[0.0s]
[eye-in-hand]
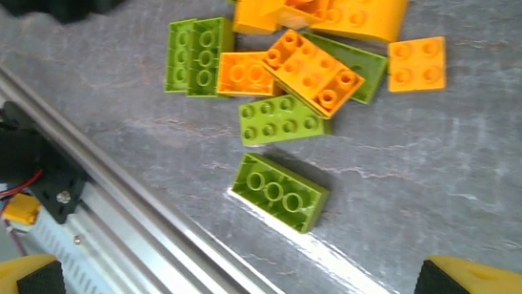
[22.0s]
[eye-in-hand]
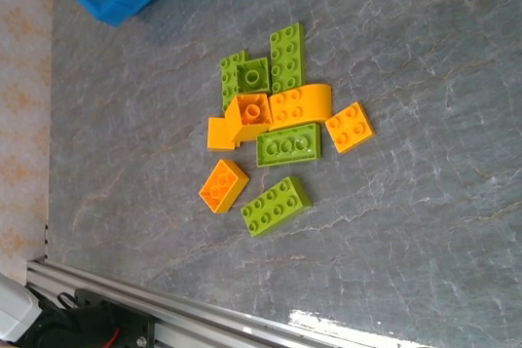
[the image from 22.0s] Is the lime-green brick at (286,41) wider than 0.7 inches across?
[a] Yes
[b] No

a

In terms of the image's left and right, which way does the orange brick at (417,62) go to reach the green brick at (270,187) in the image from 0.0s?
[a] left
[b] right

a

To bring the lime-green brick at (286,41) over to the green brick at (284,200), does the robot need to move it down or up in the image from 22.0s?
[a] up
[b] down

b

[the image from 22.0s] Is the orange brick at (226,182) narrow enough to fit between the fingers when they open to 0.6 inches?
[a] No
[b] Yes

a

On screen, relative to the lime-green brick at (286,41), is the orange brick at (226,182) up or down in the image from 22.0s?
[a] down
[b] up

a

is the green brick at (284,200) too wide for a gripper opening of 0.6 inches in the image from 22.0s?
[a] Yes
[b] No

a

